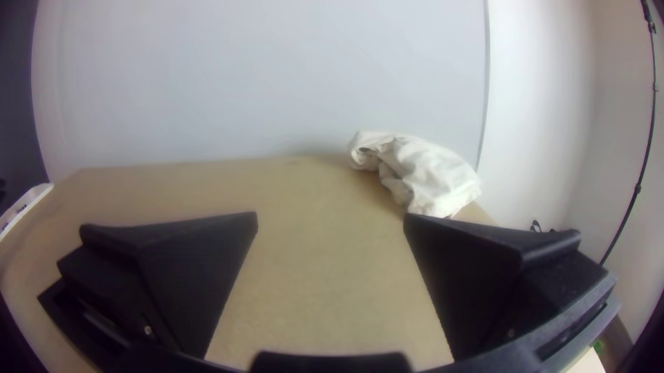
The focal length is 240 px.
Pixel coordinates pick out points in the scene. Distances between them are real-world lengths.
> Let me check the distance from the spot at [230, 86] to the spot at [241, 26].
Going straight from the spot at [230, 86] to the spot at [241, 26] covers 0.18 m.
> How far away from the viewer does the spot at [230, 86] sit?
Relative to the camera, the spot at [230, 86] sits at a depth of 0.61 m.
> Along the viewing direction, how far away is the spot at [446, 10]?
The spot at [446, 10] has a depth from the camera of 0.55 m.
> Between the spot at [241, 26] and the spot at [300, 271], which is nearer the lens?
Comparing the spot at [300, 271] with the spot at [241, 26], the nearer to the camera is the spot at [300, 271].
> depth from camera for the spot at [286, 318]
Along the camera's viewing axis, the spot at [286, 318] is 0.18 m out.
